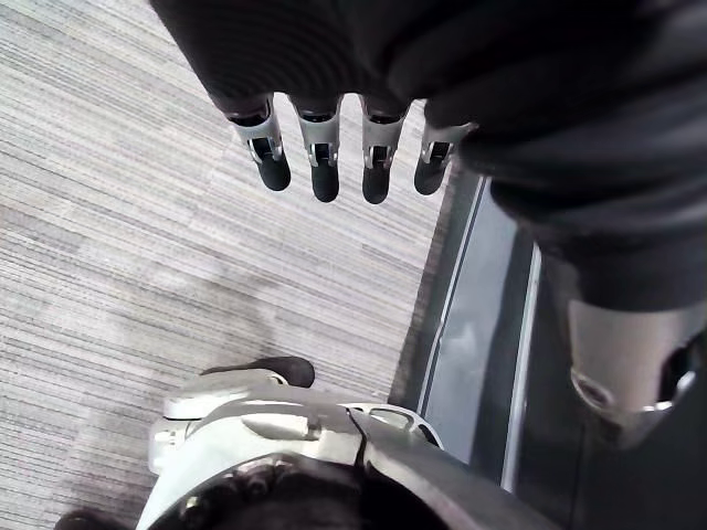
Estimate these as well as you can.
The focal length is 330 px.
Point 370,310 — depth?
62.8 centimetres
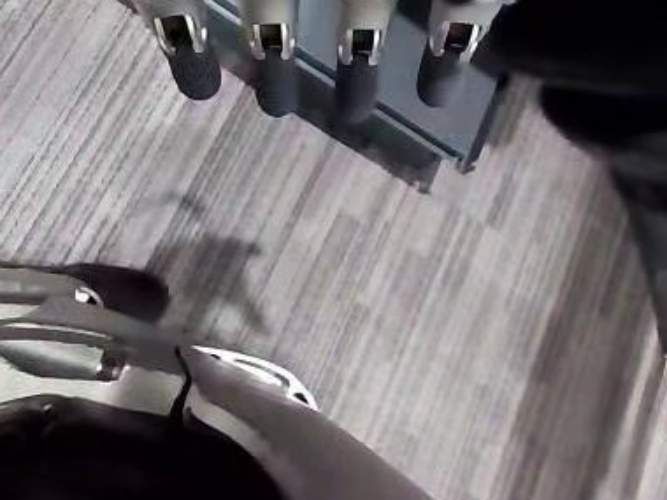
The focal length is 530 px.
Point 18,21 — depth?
53.8 centimetres
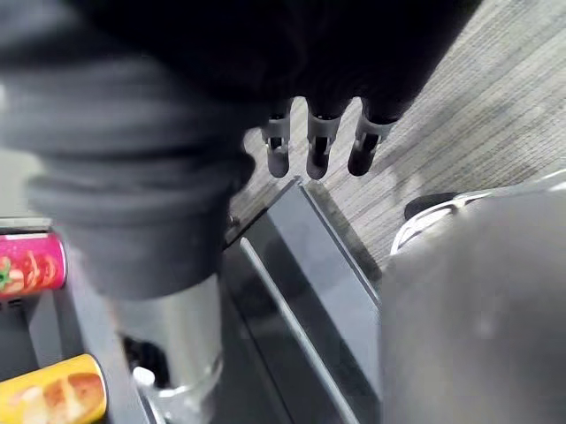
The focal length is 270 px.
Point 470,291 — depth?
13.9 centimetres
